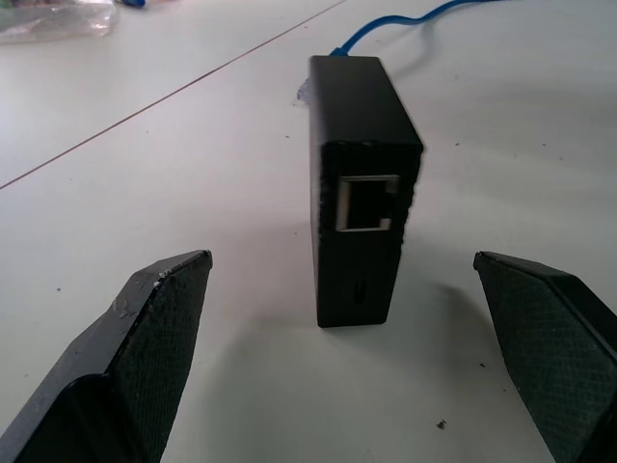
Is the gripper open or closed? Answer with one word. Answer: Open
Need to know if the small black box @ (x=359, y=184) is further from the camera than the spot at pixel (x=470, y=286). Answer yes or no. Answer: No
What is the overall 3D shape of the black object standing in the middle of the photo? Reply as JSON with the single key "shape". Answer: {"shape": "cuboid"}
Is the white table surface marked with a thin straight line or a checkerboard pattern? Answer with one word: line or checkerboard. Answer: line
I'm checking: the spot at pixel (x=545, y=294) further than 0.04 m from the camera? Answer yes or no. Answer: Yes
